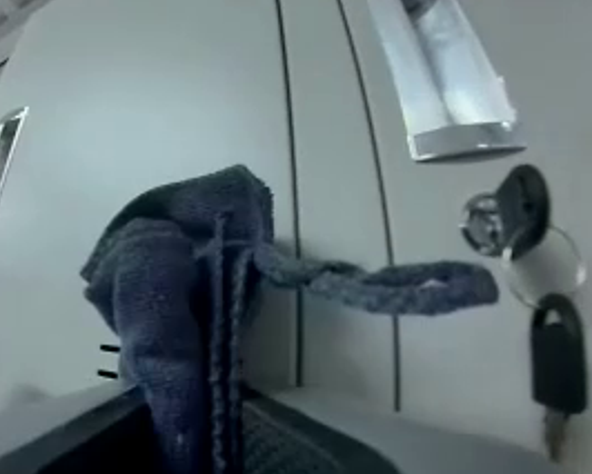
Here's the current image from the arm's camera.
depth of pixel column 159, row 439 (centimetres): 7.7
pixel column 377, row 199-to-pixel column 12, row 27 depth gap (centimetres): 85.6
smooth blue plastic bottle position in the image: Can't see any smooth blue plastic bottle
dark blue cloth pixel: column 176, row 317
